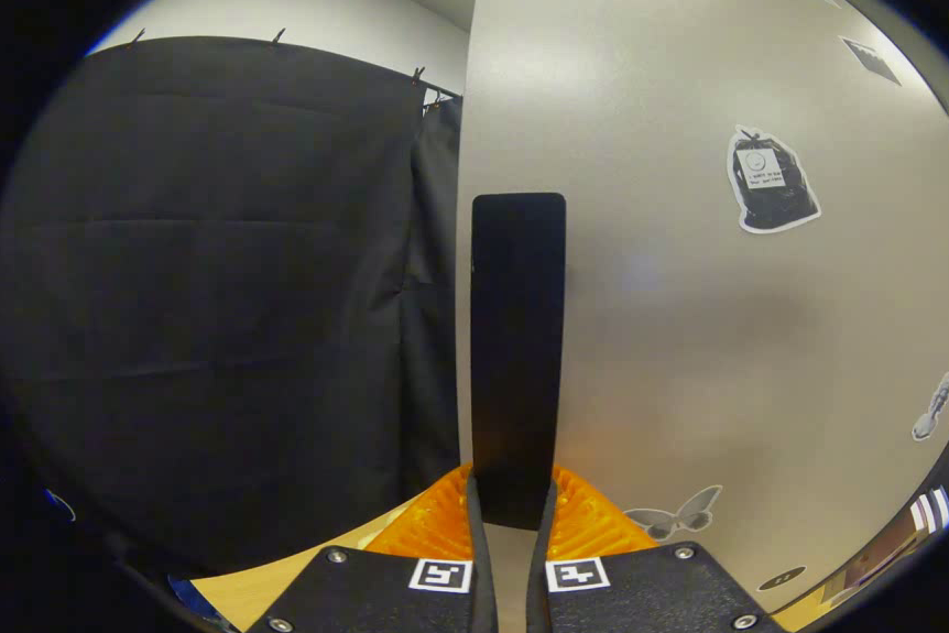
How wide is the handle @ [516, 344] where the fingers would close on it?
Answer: Approximately 3.2 centimetres
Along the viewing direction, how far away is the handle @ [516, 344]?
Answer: Approximately 12.3 centimetres
